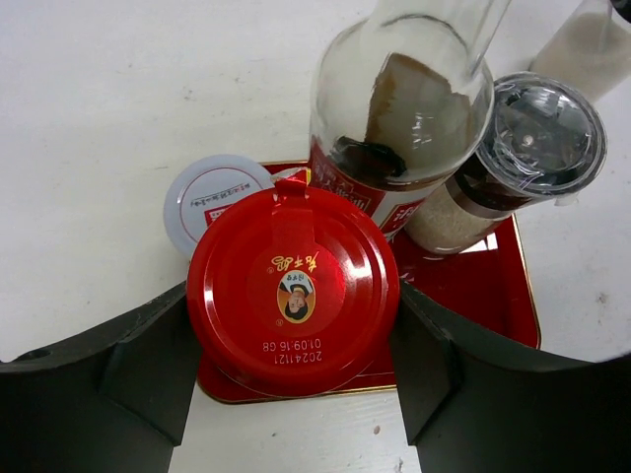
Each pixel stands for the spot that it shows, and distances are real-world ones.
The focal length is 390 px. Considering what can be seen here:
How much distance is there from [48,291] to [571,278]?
15.52 inches

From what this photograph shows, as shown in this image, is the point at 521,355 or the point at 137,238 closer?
the point at 521,355

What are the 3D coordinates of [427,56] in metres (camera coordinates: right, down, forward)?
(0.033, -0.051, 0.105)

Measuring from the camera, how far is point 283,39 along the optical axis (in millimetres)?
337

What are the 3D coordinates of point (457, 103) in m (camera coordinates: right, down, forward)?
(0.047, -0.043, 0.119)

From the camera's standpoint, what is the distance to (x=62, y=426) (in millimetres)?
63

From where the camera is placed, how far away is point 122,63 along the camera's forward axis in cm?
32.6

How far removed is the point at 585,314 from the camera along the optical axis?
0.288m

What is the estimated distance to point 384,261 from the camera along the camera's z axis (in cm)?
12.0

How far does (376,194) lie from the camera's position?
0.478 ft

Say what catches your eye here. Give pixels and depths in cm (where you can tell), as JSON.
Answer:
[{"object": "pale-lidded jar", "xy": [211, 197], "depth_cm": 19.7}, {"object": "grey-lidded shaker", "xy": [538, 138], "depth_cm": 16.9}, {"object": "tall clear dark-sauce bottle", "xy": [404, 109]}, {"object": "red-lidded yellow jar", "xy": [293, 288], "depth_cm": 11.6}]

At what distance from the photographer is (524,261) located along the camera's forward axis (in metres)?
0.280

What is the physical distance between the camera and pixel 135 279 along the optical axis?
11.14 inches

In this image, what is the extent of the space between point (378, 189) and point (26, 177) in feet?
0.967

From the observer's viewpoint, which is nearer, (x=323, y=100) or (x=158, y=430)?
(x=158, y=430)

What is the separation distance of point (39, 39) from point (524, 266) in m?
0.437

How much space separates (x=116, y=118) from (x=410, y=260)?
0.861ft
